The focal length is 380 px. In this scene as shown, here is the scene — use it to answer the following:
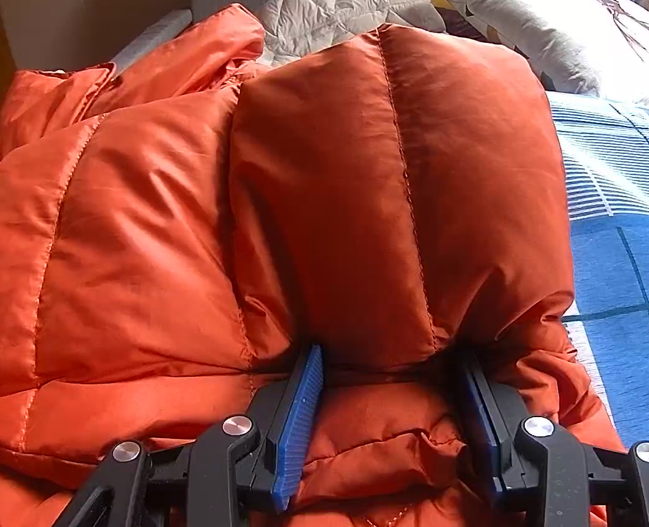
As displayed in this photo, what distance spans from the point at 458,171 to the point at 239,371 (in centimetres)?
8.3

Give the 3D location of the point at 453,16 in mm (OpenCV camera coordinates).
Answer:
(231, -483, 604)

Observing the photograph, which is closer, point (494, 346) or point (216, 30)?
point (494, 346)

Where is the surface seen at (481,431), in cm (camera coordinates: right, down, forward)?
(3.4, 3.8, 7.6)

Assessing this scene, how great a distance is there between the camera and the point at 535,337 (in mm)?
91

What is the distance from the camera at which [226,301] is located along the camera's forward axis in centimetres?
11.3

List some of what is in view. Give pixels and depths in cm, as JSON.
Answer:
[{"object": "pale quilted blanket", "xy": [339, 9], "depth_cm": 55.7}, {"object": "grey pillow", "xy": [574, 33], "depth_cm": 39.2}, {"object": "jacket", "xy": [401, 194], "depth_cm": 9.7}]

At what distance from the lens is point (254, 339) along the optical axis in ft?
0.366

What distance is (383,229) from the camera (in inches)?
3.83

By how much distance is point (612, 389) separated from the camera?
0.364ft

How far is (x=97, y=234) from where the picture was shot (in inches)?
4.28

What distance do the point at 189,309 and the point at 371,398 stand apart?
58 millimetres

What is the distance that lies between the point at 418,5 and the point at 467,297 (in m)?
0.697

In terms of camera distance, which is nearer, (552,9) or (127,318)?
(127,318)

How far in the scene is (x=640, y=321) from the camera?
126mm

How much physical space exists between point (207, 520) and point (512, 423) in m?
0.067

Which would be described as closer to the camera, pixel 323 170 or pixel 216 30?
pixel 323 170

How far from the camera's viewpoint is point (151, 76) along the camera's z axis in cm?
19.6
